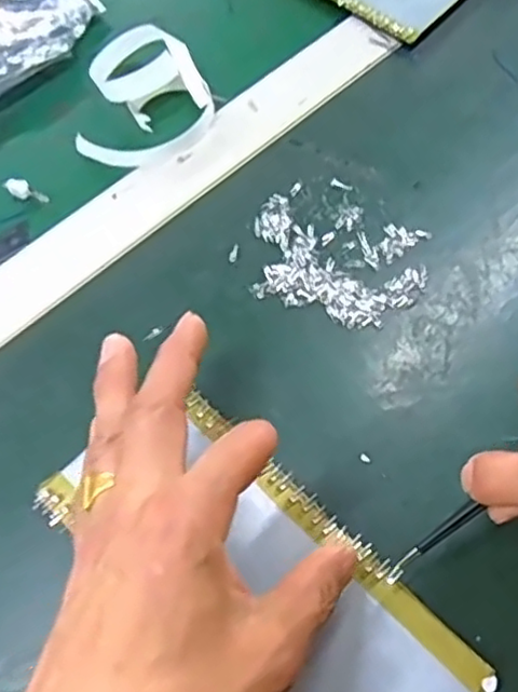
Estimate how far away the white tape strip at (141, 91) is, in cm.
39.9
